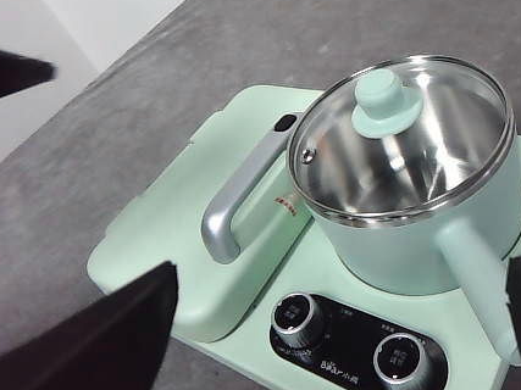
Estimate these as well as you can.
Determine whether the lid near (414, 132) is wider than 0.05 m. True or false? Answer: true
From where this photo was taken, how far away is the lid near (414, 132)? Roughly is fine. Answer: 35 cm
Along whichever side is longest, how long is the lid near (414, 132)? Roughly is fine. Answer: 15 cm
